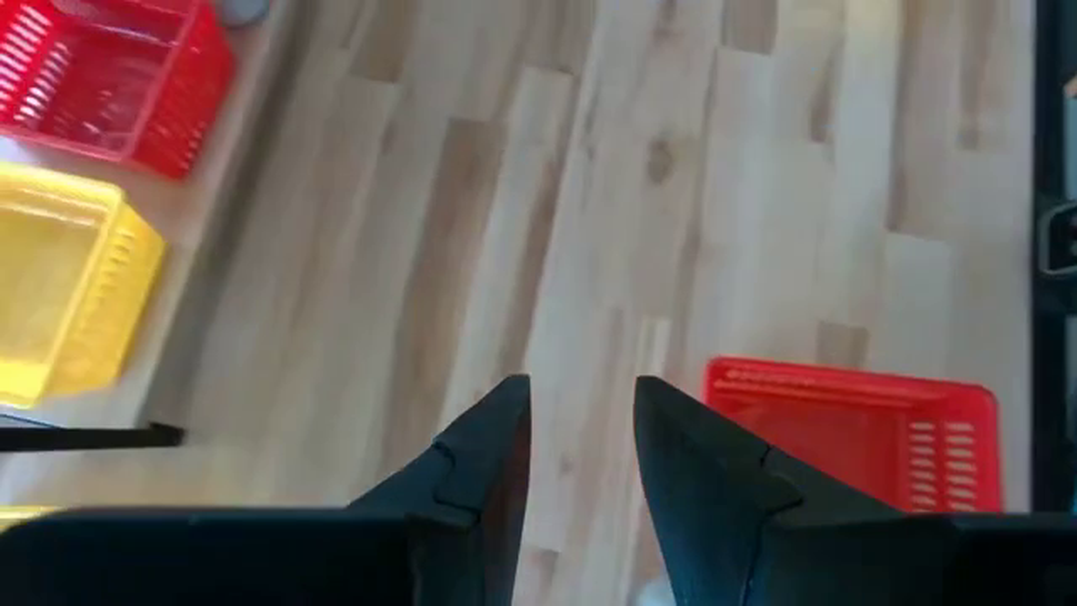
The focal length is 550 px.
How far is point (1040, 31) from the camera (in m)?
0.39
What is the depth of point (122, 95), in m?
0.37
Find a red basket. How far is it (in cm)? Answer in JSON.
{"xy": [118, 66], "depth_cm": 37.0}
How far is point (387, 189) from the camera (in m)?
0.38
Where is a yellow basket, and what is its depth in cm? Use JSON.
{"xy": [98, 244], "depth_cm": 26.5}
